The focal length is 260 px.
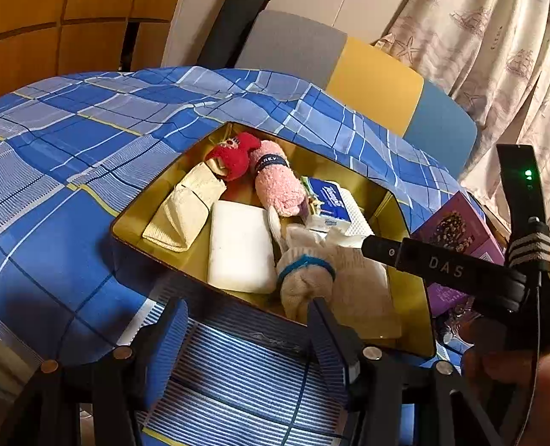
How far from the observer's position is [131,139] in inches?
12.65

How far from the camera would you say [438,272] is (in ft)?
0.393

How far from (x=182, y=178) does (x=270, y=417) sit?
23.3 cm

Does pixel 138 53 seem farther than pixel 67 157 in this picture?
Yes

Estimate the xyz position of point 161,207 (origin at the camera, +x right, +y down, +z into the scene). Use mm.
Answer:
(-101, -14, 219)

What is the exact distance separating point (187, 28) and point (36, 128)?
46.82 inches

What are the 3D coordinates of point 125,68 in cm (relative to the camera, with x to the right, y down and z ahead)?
(-65.0, -71.8, 89.0)

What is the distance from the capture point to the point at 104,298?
157mm

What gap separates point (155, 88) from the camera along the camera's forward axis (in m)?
0.520

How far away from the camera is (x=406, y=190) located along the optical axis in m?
0.681

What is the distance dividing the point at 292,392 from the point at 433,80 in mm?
1377

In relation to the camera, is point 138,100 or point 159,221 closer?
point 159,221

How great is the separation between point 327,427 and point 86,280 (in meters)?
0.216

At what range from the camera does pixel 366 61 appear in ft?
2.845

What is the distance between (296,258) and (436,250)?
106 mm

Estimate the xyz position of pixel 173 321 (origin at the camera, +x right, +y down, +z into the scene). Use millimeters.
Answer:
(-39, 39, 92)

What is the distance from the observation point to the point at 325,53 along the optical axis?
871 millimetres

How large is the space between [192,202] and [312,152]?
20.6cm

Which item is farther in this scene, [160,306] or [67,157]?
[67,157]

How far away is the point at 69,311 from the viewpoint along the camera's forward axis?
135mm

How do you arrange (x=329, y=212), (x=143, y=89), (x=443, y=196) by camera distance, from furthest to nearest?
(x=443, y=196)
(x=143, y=89)
(x=329, y=212)

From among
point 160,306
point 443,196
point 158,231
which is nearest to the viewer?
point 160,306

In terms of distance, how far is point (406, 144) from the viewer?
911mm
